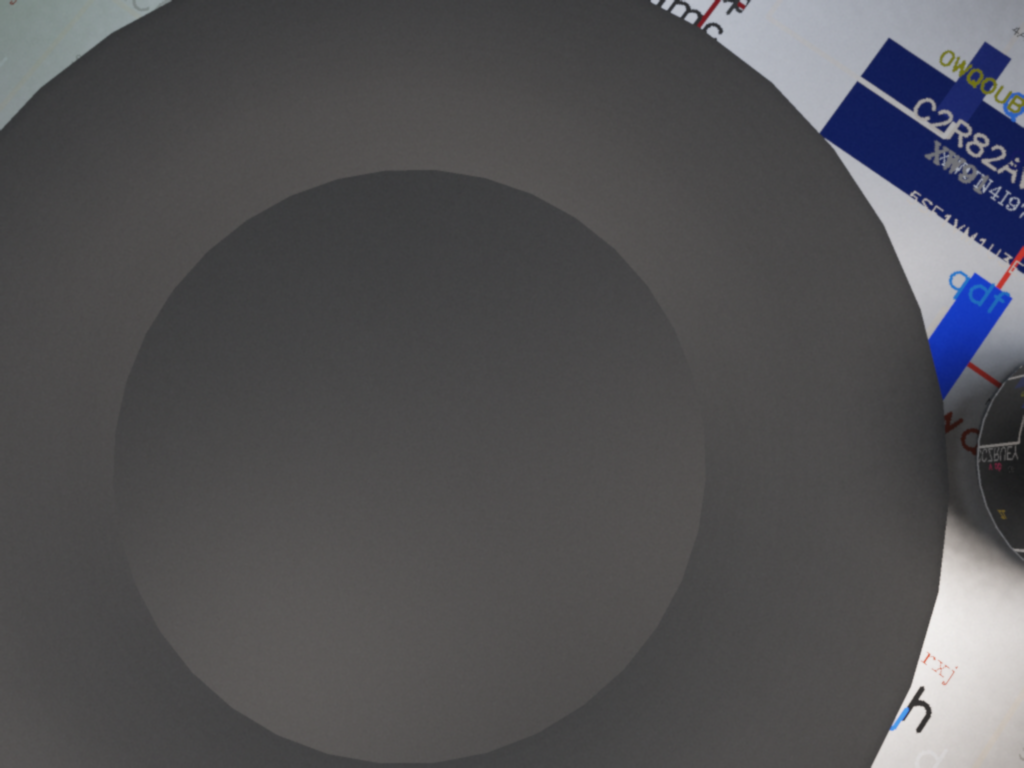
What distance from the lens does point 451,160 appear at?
24.7cm

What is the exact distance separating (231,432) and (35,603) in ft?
0.21

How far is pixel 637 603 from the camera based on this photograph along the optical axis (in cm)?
23.3

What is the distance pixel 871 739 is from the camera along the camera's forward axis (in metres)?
0.22

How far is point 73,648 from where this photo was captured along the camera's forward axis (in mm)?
227

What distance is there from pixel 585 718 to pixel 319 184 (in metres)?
0.16

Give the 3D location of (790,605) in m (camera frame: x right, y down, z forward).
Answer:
(0.069, 0.055, 0.226)

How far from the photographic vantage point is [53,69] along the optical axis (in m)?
0.26

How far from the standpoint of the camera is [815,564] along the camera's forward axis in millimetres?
227

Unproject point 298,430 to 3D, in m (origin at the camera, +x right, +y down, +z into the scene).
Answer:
(-0.056, 0.012, 0.239)

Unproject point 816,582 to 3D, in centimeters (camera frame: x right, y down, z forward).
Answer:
(7.5, 4.9, 22.6)

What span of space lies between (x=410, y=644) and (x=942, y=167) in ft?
0.63

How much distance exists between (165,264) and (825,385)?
0.574 ft

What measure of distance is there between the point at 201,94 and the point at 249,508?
0.360 ft

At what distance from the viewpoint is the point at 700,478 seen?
0.24 meters

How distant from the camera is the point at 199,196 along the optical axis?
0.24 m

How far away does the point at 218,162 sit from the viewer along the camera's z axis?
243mm

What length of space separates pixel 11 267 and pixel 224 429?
6.8 cm
